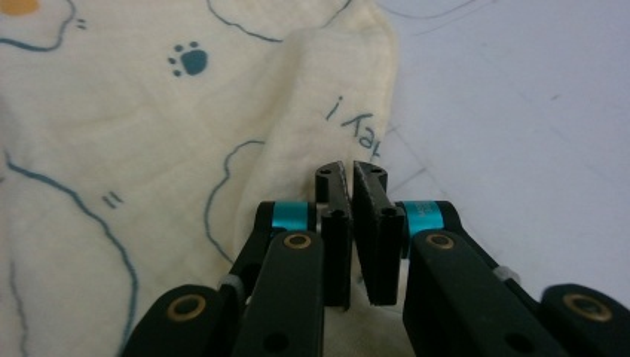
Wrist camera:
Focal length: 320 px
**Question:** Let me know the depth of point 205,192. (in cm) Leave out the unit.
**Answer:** 9.6

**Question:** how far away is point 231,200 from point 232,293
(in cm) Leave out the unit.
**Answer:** 4.0

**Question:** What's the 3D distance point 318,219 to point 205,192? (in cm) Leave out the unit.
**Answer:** 3.6

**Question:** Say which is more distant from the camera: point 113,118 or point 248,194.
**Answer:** point 113,118

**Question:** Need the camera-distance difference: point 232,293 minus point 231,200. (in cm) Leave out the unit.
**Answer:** -3.6

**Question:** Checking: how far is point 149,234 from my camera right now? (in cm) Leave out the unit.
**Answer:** 10.4

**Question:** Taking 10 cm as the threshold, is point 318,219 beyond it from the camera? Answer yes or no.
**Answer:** No

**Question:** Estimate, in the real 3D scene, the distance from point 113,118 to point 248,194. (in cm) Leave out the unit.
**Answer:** 7.0

